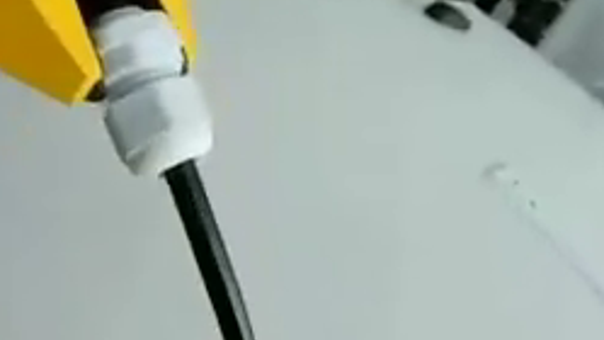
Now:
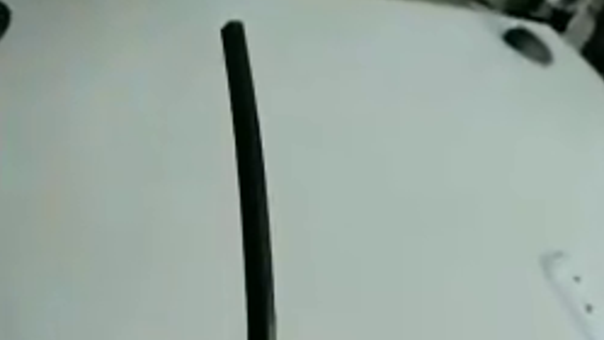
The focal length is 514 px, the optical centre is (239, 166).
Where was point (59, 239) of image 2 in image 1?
[86, 172]
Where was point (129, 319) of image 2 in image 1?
[156, 222]
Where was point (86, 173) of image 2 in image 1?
[97, 126]
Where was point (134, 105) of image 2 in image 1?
hidden
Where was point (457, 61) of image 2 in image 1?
[384, 32]
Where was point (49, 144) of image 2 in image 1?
[62, 108]
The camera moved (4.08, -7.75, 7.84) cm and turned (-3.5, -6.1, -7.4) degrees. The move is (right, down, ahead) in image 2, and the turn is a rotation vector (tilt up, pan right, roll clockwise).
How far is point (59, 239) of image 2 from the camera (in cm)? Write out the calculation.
In image 1: (86, 172)
Lens distortion: too large to triangulate
Estimated depth ≈ 30.9 cm
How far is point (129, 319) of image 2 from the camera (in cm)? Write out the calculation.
In image 1: (156, 222)
Lens distortion: too large to triangulate
Estimated depth ≈ 28.6 cm
